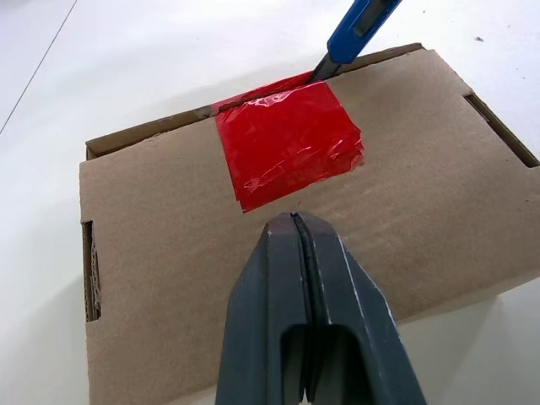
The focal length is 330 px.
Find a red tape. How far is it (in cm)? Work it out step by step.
Pixel: (289, 139)
Edges: (228, 163), (348, 119)
Span in the image = sqrt((348 - 228)**2 + (163 - 119)**2) = 128 px
True span ~ 4.7 cm
Distance = focal length * true span / span in the image = 330 * 4.7 / 128 = 12.1 cm
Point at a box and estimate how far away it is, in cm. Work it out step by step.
Pixel: (437, 214)
Edges: (85, 288), (528, 151)
Span in the image = sqrt((528 - 85)**2 + (288 - 151)**2) = 464 px
True span ~ 15.0 cm
Distance = focal length * true span / span in the image = 330 * 15.0 / 464 = 10.7 cm
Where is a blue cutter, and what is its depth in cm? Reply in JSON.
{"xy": [366, 16], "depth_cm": 12.8}
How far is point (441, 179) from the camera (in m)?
0.11
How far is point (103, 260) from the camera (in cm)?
10.3
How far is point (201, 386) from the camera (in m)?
0.08
